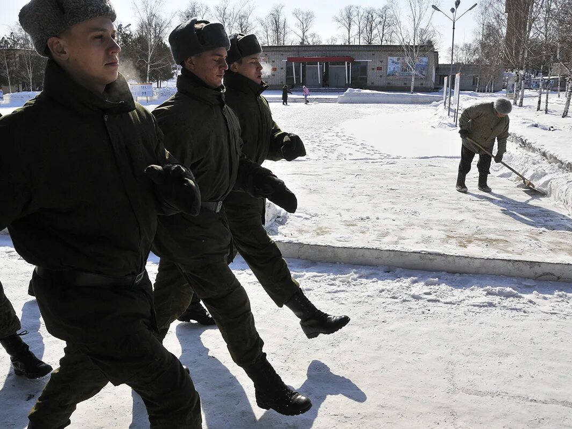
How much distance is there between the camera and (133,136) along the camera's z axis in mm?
1814

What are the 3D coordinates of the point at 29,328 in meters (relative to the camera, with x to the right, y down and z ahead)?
(-1.77, 0.79, 3.50)

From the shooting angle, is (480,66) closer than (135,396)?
No

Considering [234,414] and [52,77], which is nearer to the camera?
[52,77]

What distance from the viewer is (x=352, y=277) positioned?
434 cm

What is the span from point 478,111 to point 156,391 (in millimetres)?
7193

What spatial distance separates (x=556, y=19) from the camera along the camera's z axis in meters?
22.4

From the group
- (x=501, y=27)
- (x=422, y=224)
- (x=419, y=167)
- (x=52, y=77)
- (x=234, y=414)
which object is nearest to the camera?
(x=52, y=77)

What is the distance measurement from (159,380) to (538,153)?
33.2 ft

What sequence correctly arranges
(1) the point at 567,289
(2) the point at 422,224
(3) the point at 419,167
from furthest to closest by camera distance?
(3) the point at 419,167 > (2) the point at 422,224 > (1) the point at 567,289

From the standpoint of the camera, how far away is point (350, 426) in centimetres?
248

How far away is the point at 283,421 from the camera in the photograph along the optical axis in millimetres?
2537

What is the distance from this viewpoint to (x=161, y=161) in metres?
1.97

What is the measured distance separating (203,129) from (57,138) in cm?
100

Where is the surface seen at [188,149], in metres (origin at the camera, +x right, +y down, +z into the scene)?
(-0.48, -0.32, 2.49)

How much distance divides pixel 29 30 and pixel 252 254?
1821 mm

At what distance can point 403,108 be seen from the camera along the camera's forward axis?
29.7m

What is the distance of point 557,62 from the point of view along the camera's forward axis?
2435cm

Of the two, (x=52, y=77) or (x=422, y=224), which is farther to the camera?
(x=422, y=224)

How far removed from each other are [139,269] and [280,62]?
54.2 metres

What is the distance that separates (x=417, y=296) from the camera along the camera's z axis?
156 inches

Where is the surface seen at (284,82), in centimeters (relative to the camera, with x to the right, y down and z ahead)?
(-12, -1391, 5378)

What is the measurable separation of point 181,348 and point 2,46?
5169cm
